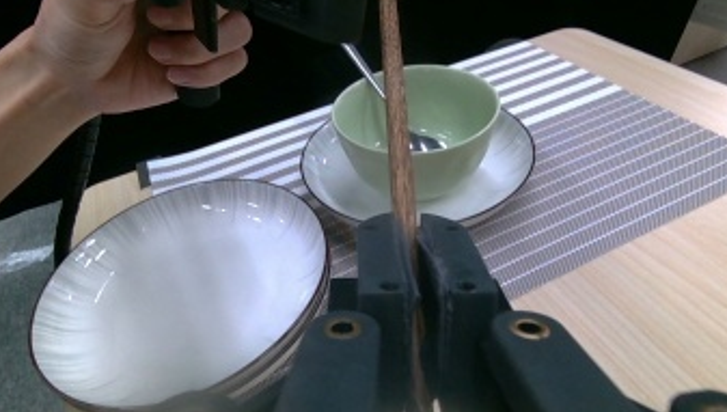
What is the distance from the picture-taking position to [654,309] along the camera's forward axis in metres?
0.27

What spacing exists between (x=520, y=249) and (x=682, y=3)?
123.9 cm

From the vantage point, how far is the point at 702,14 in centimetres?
147.7

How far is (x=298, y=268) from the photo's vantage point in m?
0.31

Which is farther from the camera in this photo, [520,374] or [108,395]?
[108,395]

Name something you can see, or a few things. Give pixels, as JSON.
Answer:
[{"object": "green bowl", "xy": [417, 117]}]

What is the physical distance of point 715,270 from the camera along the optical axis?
28.9 cm

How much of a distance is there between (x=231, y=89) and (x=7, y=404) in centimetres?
94.1

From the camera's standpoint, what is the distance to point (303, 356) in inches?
2.53

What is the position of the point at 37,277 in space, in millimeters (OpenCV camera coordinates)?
(-917, 201, 1308)

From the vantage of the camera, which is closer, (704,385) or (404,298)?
(404,298)

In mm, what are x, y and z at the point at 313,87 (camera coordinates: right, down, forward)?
(-155, -370, 1482)

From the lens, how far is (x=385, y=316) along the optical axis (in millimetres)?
78

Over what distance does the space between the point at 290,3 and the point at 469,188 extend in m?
0.24

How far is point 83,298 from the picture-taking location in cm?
30.1

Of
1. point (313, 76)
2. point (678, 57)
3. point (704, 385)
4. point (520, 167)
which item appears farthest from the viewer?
point (678, 57)

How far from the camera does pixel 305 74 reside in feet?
4.73
